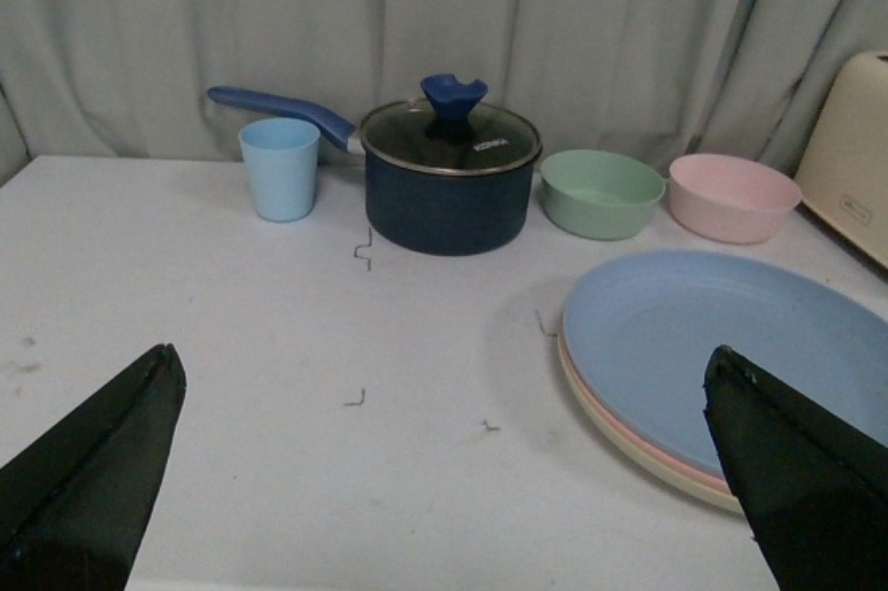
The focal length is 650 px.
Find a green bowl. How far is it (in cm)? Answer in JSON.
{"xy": [606, 185], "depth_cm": 67.8}
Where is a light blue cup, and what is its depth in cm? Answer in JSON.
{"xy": [278, 145], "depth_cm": 64.1}
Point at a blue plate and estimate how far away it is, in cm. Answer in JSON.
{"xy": [647, 318], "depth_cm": 50.0}
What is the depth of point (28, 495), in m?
0.068
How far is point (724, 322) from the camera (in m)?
0.496
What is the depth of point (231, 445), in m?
0.399
